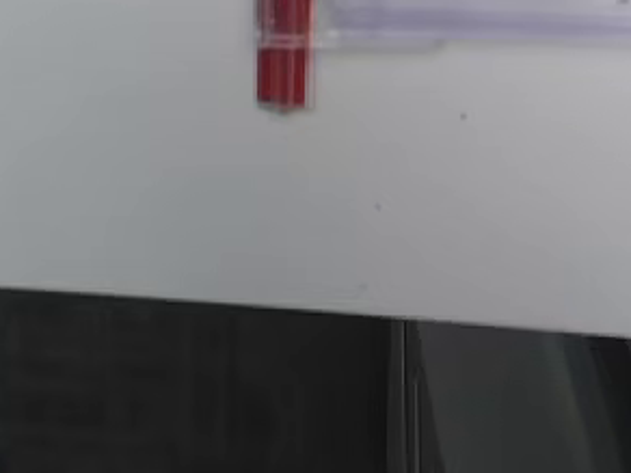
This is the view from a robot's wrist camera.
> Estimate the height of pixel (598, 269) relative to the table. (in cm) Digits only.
0.0
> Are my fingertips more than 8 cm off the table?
yes
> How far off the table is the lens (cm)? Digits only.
20.8
